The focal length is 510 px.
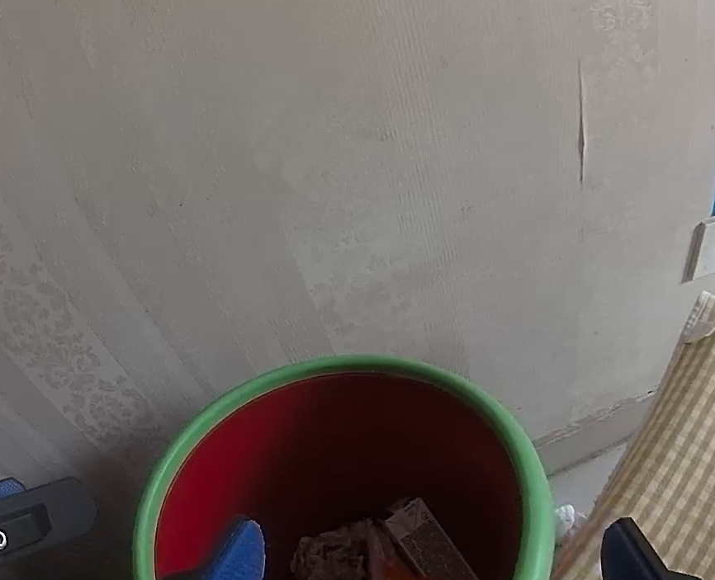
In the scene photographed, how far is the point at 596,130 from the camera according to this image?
1.284 ft

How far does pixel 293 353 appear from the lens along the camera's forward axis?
45.3cm

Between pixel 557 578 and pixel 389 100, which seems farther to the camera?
pixel 389 100

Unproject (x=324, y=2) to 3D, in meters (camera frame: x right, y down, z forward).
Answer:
(-0.028, -0.187, 0.291)

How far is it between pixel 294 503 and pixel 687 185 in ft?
1.651

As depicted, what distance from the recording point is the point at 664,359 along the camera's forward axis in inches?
24.91

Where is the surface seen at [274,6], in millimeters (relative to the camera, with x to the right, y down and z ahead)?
(-58, -183, 284)

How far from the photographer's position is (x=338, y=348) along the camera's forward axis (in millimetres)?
465

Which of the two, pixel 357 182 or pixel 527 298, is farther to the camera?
pixel 527 298

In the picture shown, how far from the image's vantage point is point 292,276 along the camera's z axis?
40.7 cm

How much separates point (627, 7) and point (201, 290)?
16.14 inches

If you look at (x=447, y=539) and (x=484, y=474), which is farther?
(x=447, y=539)

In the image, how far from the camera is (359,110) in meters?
0.343

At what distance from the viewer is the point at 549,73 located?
35.2 centimetres

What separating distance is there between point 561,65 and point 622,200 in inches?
6.47

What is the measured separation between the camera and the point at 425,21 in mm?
313

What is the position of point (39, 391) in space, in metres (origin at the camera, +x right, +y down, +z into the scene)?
(-0.295, 0.075, 0.392)

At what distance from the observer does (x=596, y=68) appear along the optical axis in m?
0.356

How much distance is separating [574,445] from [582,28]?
580mm

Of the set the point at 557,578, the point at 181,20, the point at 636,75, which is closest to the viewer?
the point at 557,578

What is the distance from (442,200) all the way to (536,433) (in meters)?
0.405

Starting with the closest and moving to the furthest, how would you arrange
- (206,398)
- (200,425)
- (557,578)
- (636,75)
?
1. (557,578)
2. (200,425)
3. (636,75)
4. (206,398)

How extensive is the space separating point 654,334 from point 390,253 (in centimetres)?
40.7
